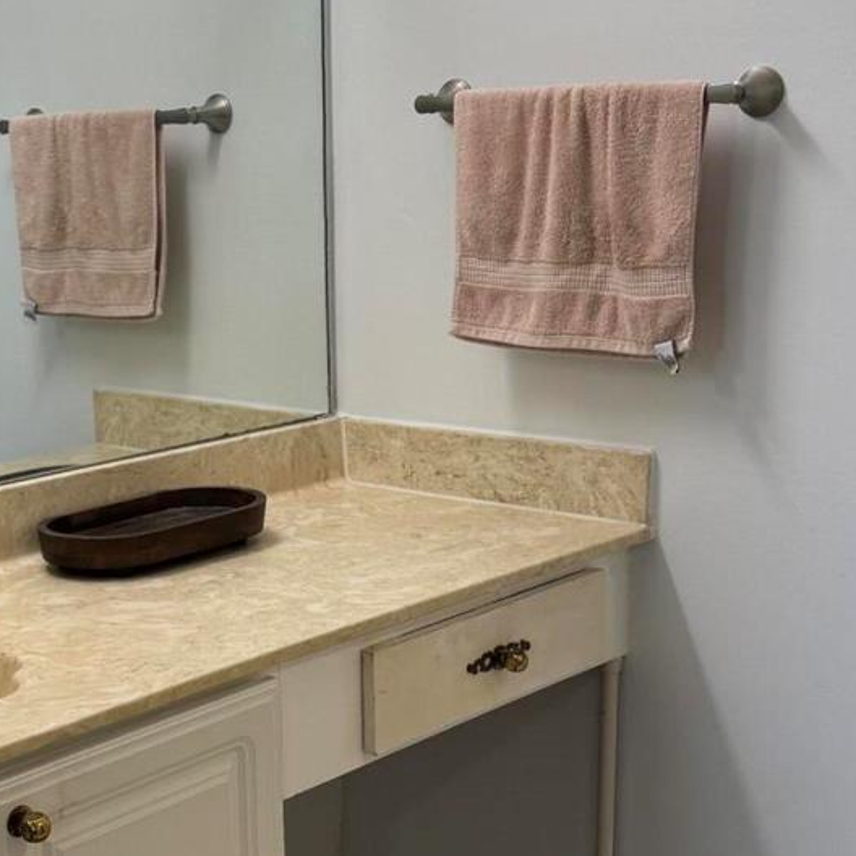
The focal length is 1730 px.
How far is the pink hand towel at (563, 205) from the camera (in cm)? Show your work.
Edges: (577, 85), (577, 354)
Real size: about 34.9 cm
Apparent size = 354 - 85 = 269 px
Depth = focal length * real size / apparent size = 1730 * 34.9 / 269 = 224.4 cm
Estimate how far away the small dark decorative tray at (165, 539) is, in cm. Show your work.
Edges: (42, 559), (266, 507)
Real size: about 30.4 cm
Apparent size = sqrt((266 - 42)^2 + (559 - 507)^2) = 230 px
Depth = focal length * real size / apparent size = 1730 * 30.4 / 230 = 228.7 cm
